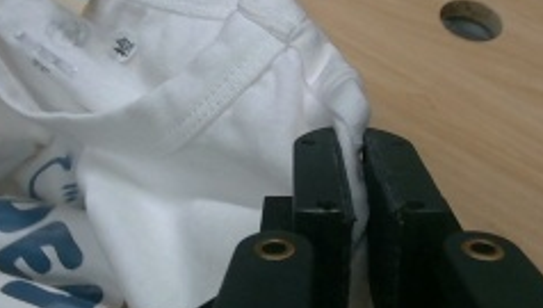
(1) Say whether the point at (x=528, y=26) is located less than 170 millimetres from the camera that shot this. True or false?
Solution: False.
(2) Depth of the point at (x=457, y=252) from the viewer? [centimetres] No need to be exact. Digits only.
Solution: 7
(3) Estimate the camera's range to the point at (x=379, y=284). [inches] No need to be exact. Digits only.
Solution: 3
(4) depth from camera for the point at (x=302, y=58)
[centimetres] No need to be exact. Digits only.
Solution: 11
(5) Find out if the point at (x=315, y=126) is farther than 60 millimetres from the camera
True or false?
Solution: True.
